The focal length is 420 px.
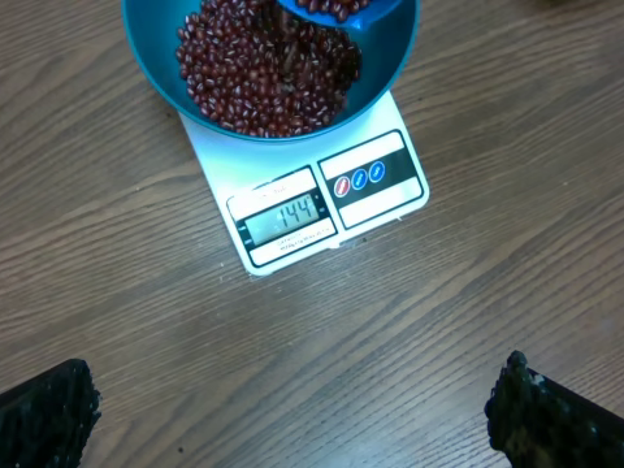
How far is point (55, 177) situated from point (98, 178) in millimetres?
33

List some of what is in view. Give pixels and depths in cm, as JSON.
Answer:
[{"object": "beans", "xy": [261, 72], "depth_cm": 27.8}, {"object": "scale", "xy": [385, 195], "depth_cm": 32.3}, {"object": "bowl", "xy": [397, 59], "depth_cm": 25.6}]

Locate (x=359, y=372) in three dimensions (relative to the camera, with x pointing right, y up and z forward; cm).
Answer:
(3.7, -10.8, 33.0)

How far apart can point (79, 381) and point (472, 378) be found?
1.038ft

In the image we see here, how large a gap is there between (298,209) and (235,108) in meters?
0.086

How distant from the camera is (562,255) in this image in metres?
0.350

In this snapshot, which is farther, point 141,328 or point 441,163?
point 441,163

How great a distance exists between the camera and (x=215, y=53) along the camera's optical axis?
0.911ft

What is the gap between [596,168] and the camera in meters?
0.357

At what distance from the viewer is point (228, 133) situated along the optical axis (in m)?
0.230

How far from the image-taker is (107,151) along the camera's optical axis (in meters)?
0.324

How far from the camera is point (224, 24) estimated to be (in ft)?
0.923

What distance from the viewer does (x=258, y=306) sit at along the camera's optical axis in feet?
1.071

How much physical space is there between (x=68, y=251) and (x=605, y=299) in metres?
0.431

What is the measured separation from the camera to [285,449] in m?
0.322

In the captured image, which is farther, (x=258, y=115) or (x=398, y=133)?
(x=398, y=133)

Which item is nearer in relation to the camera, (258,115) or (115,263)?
(258,115)

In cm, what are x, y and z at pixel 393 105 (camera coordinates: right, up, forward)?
(6.1, 9.7, 32.3)
